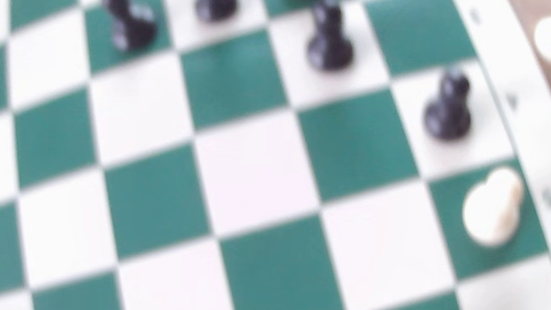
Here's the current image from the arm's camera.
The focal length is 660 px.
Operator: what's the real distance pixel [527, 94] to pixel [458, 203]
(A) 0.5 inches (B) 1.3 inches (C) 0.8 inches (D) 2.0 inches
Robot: D
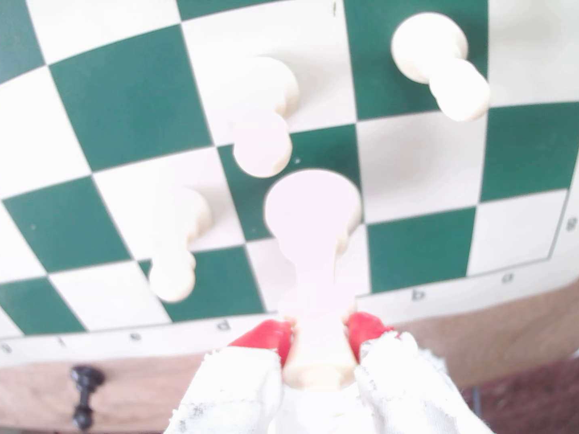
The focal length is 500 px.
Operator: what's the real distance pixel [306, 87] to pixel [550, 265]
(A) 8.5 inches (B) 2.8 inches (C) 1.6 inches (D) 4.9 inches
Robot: D
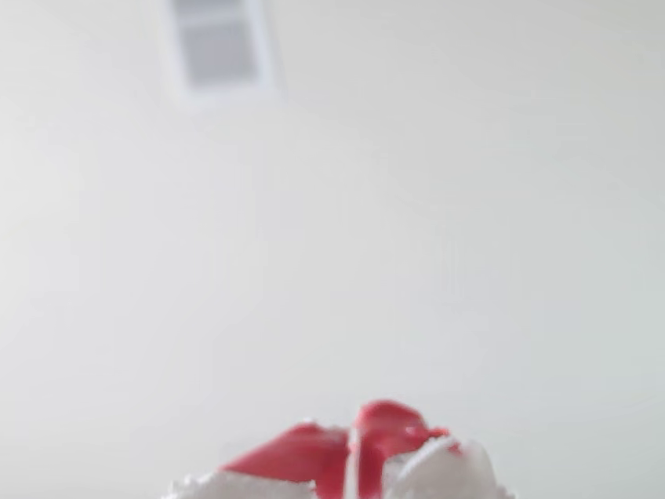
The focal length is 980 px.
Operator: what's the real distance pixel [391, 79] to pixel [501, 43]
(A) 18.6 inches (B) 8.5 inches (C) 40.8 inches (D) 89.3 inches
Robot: B
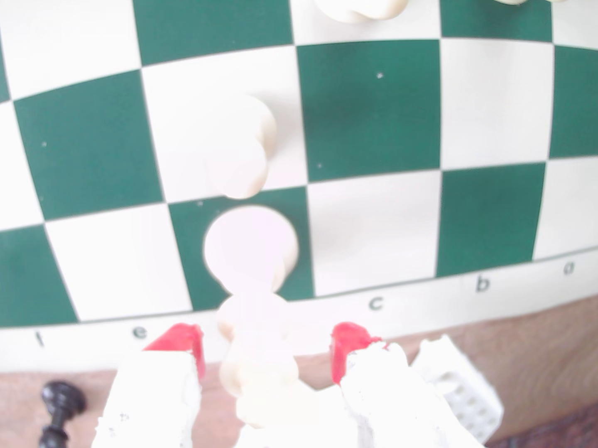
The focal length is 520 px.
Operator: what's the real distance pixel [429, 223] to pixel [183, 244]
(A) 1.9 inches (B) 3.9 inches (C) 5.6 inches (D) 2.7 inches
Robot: D
